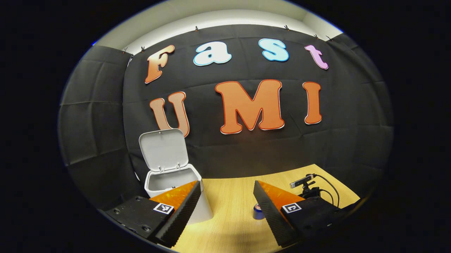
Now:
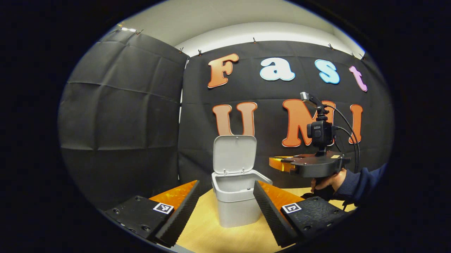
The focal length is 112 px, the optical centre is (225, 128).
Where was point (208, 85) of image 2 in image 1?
[145, 81]
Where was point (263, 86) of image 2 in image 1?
[196, 72]
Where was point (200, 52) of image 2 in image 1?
[143, 48]
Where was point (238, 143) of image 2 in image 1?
[163, 138]
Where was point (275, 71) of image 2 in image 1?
[209, 55]
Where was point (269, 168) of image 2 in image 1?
[214, 158]
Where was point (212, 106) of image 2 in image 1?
[149, 102]
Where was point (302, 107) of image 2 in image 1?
[238, 89]
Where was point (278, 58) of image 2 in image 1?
[216, 42]
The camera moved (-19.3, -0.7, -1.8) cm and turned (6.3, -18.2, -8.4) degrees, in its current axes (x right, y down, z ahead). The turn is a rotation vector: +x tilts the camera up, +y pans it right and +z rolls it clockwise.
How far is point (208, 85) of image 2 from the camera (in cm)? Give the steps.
In image 1: (145, 81)
Lens distortion: too large to triangulate
Estimated depth ≈ 90.4 cm
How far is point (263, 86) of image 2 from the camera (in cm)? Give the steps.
In image 1: (196, 72)
Lens distortion: too large to triangulate
Estimated depth ≈ 70.7 cm
